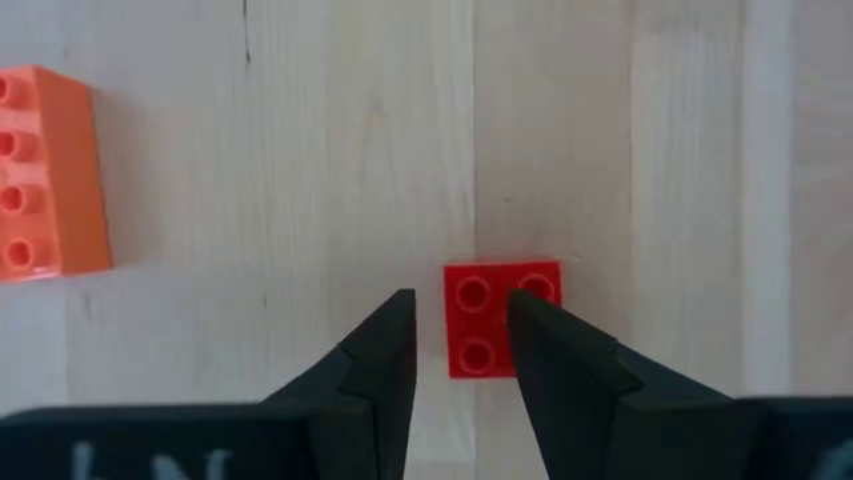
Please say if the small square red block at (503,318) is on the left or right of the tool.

right

